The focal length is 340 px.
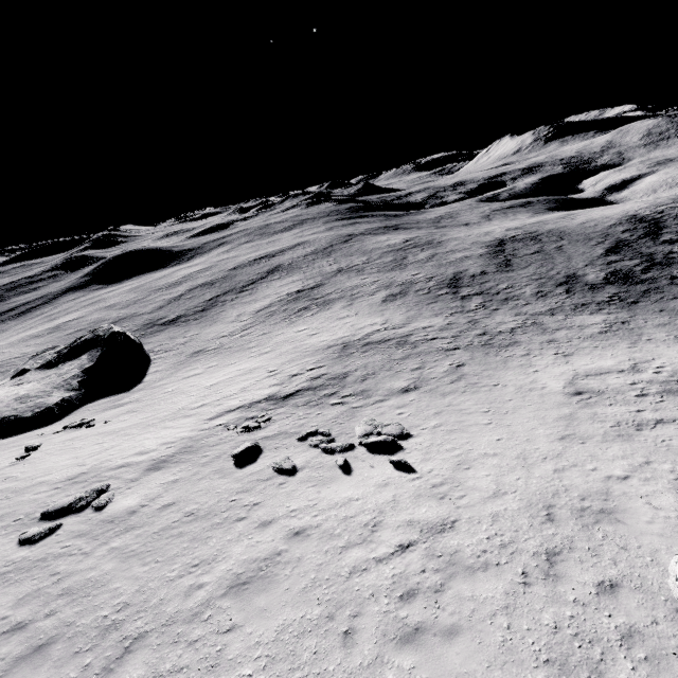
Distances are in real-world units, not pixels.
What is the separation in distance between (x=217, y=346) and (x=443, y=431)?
1276 inches

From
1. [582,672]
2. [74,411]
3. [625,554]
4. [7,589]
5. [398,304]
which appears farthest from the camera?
[398,304]

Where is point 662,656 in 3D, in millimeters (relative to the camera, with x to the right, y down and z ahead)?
(5389, 5283, 5645)

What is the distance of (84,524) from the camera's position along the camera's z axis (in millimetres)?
11359

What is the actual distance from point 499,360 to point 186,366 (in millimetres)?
29950

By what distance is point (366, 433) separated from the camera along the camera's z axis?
1466 centimetres

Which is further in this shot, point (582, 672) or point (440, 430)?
point (440, 430)

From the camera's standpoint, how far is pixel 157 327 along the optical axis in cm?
5634

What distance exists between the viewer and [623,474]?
10.2m

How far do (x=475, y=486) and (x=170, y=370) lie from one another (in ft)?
112

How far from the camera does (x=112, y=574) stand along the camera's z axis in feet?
29.7

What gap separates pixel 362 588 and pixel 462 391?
12.3 m

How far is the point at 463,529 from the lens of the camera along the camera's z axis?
28.8 ft

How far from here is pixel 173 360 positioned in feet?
132

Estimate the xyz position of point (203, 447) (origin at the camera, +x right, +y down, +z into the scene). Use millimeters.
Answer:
(-6328, 5087, 15883)

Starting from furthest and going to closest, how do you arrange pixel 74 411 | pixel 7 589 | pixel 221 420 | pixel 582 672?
pixel 74 411 → pixel 221 420 → pixel 7 589 → pixel 582 672

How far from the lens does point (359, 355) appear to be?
990 inches

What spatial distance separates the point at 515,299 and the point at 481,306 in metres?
3.77

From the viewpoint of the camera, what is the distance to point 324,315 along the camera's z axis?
131 feet

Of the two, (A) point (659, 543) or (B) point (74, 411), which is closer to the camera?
(A) point (659, 543)

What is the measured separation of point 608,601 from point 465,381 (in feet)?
41.8

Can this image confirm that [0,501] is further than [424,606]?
Yes

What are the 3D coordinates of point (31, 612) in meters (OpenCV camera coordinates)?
(-7.50, 6.68, 8.27)
